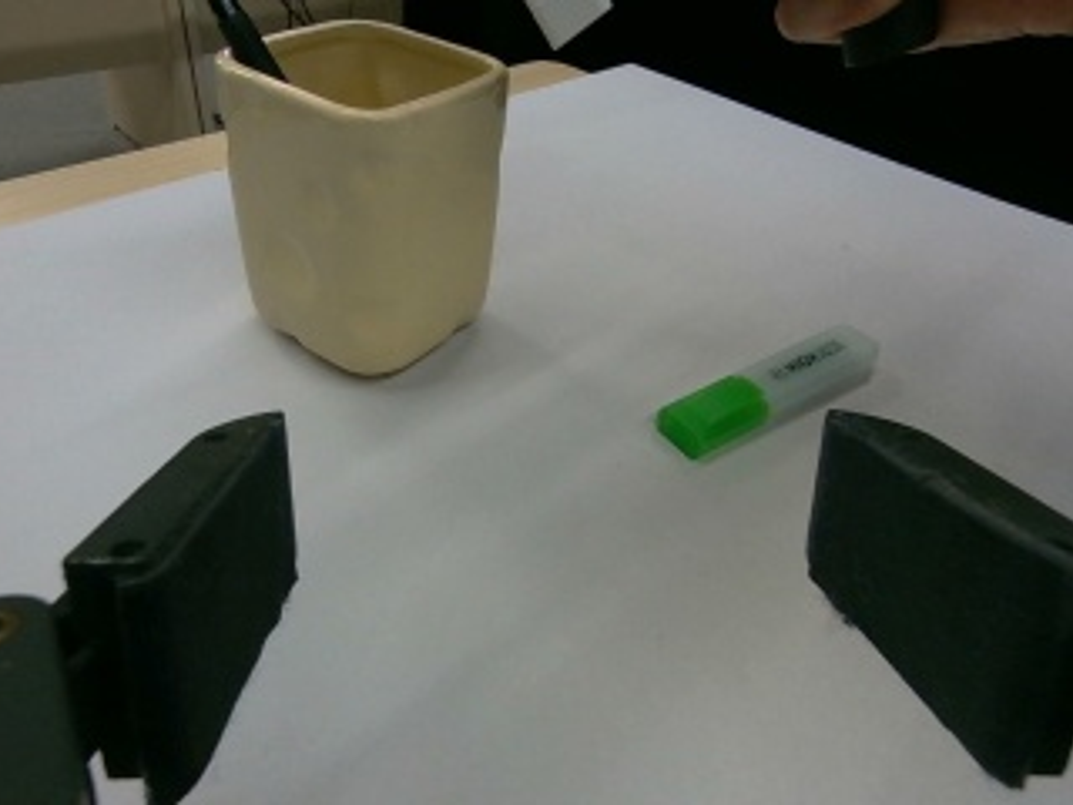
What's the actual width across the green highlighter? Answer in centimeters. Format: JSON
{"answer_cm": 2.4}
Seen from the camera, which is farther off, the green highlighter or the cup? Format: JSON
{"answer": "green highlighter"}
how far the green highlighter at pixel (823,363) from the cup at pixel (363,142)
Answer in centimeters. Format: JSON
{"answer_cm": 21.4}
